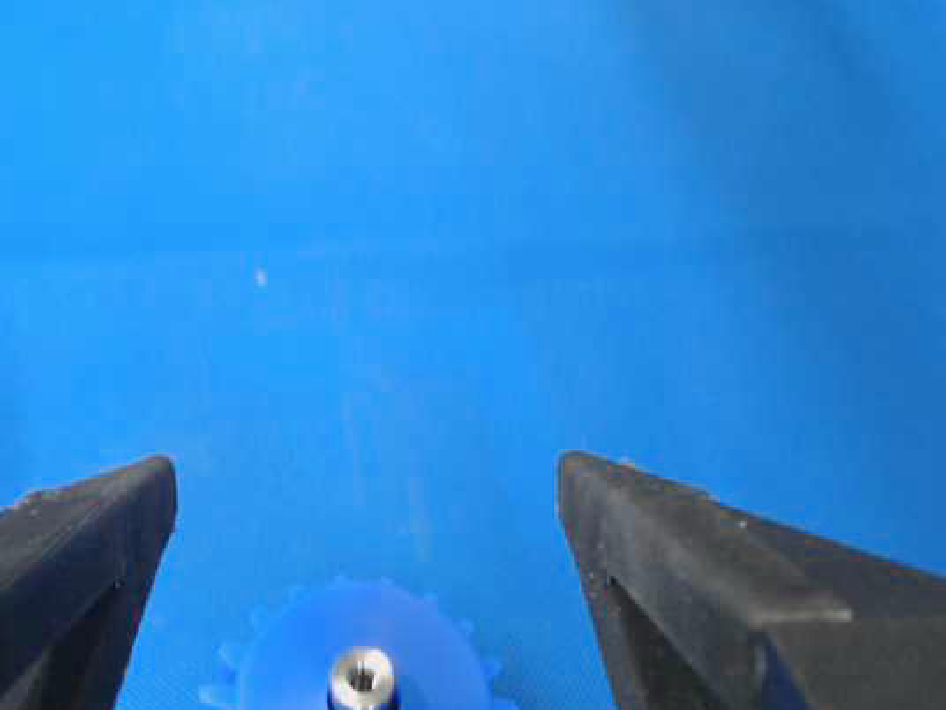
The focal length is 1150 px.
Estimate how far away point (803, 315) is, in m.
0.328
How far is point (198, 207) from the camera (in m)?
0.340
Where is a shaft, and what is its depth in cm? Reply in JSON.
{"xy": [362, 686], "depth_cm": 20.4}
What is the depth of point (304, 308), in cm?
32.0
